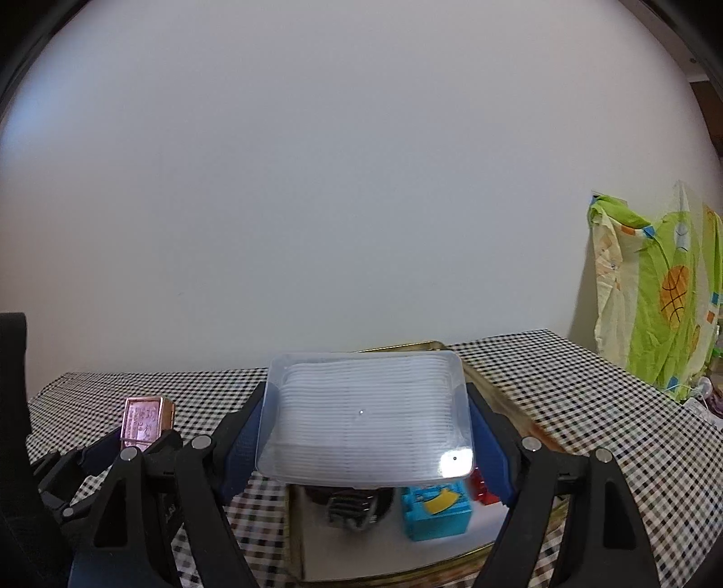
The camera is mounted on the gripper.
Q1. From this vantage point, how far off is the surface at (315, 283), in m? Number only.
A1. 0.406

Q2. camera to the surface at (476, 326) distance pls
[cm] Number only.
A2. 46.7

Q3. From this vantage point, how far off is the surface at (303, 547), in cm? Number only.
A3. 14.0

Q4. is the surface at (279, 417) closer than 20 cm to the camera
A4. yes

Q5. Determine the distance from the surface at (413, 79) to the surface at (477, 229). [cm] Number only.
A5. 27.3

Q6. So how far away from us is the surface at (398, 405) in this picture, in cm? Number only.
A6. 10.2

